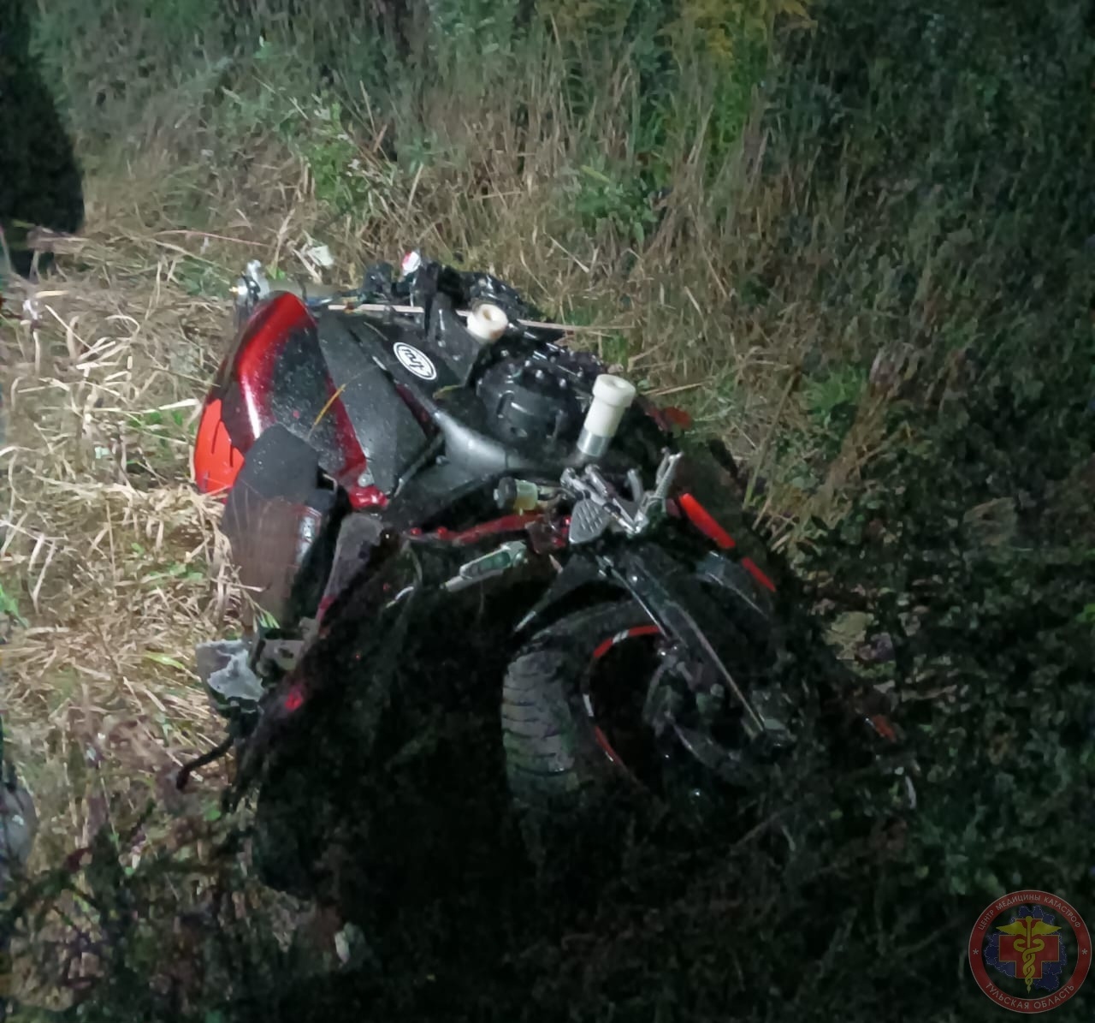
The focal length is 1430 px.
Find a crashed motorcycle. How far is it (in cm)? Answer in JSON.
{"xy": [481, 516], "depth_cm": 264.0}
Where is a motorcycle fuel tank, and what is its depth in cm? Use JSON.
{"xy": [305, 403], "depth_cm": 295.8}
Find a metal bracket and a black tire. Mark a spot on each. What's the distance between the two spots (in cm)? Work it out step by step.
Metal bracket: at (613, 505), depth ≈ 253.4 cm
Black tire: at (559, 709), depth ≈ 240.4 cm
Offset across the image ≈ 35.7 cm
Depth offset = 253.4 − 240.4 = 13.0 cm
Distance = √(offset across the image² + depth offset²) = √(35.7² + 13.0²) = 38.0 cm
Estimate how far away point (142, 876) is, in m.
2.226
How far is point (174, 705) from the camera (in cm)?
287.1
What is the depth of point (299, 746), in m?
2.375
